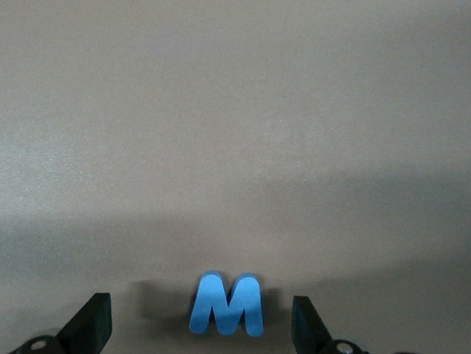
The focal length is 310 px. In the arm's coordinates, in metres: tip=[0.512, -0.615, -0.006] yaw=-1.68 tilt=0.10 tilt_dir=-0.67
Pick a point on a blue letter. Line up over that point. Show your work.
Blue letter: pixel (245, 301)
Spot straight below the gripper: (202, 310)
Error right in the picture ≈ 0.023 m
Error up in the picture ≈ 0.005 m
Picture right, in the arm's axes = (cos(yaw), sin(yaw)) = (cos(-1.68), sin(-1.68)) = (-0.109, -0.994)
Picture up, in the arm's axes = (-sin(yaw), cos(yaw)) = (0.994, -0.109)
Move = error right * picture right + error up * picture up = 0.023 * (-0.109, -0.994) + 0.005 * (0.994, -0.109) = (0.002, -0.023) m
Target = tip + move = (0.512, -0.615) + (0.002, -0.023) = (0.514, -0.638) m
Length of the move = sqrt(0.002^2 + (-0.023)^2) = 0.023 m
Lined up already (within 0.02 m)? 0.023 >= 0.02, so no
